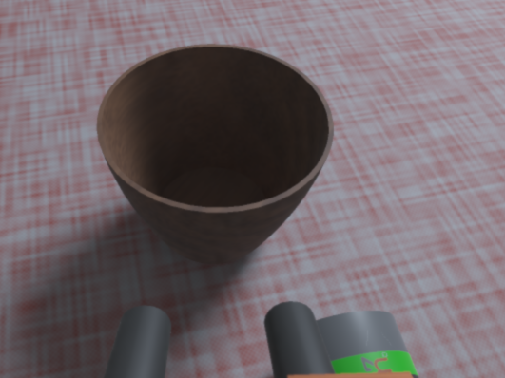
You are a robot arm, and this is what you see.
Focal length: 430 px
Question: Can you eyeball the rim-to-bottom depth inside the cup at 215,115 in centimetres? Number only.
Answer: 6.9

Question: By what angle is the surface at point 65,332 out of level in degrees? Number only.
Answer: 0

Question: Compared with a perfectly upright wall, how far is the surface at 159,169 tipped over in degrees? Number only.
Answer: 17

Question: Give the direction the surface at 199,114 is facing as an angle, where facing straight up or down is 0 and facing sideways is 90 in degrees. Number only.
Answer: 76

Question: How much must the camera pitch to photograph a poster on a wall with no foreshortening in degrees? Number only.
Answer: 52

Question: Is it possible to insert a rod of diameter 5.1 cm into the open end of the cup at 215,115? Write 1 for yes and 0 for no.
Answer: 1

